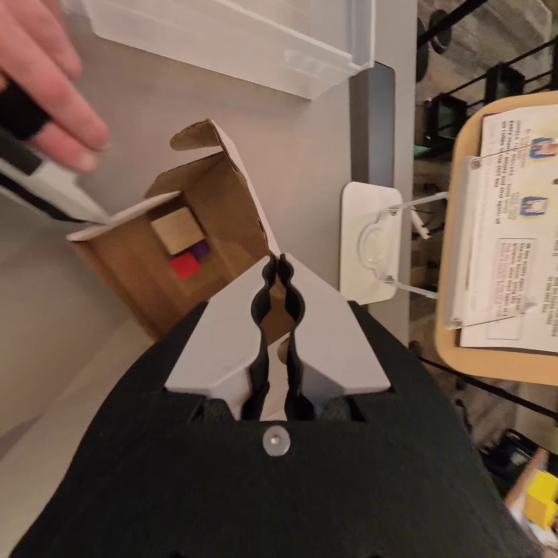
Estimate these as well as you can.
Looking through the camera, the purple cube @ [200, 250] is about 25.5 cm away.
In camera coordinates, the raised lid @ [211, 181] has a depth of 18.8 cm.
The direct distance between the box @ [126, 271] and the wooden cube @ [178, 229] works out to 7.2 cm.
